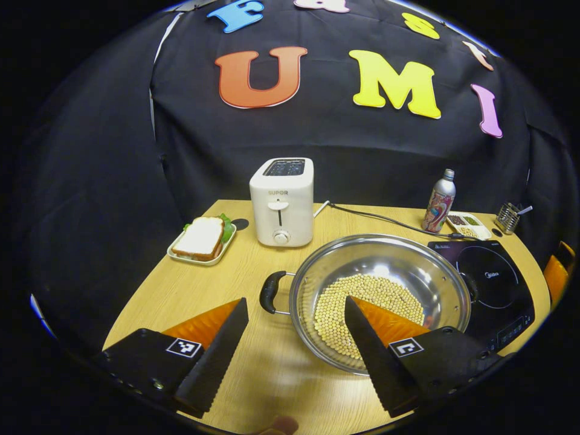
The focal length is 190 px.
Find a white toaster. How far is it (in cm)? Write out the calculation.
Pixel: (281, 180)
Edges: (252, 202), (312, 202)
Size in pixels = 312 − 252 = 60 px
Physical size ≈ 11.0 cm
Distance from the camera = focal length × physical size ÷ size in pixels = 190 × 11.0 ÷ 60 = 34.8 cm
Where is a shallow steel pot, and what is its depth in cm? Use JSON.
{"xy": [391, 257], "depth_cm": 30.7}
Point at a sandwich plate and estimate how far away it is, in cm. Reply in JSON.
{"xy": [182, 258], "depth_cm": 32.8}
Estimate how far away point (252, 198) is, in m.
0.34
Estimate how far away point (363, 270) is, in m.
0.31
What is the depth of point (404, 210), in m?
0.53
